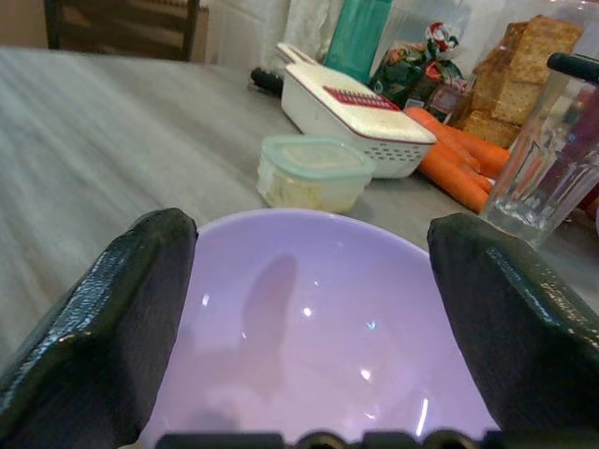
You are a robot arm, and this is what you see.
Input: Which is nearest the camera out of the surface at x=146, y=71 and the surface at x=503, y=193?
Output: The surface at x=503, y=193.
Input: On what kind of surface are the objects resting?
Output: A grey tabletop
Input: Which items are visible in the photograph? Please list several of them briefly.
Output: Purple bowl, grater box, small lidded container, carrots, clear container, crackers
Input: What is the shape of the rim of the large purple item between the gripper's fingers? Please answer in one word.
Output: Round
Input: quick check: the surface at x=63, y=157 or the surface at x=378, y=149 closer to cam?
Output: The surface at x=63, y=157.
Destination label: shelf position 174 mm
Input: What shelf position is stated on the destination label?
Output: The label states a shelf position of 174 mm.
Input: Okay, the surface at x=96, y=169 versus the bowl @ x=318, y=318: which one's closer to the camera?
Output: The bowl @ x=318, y=318.
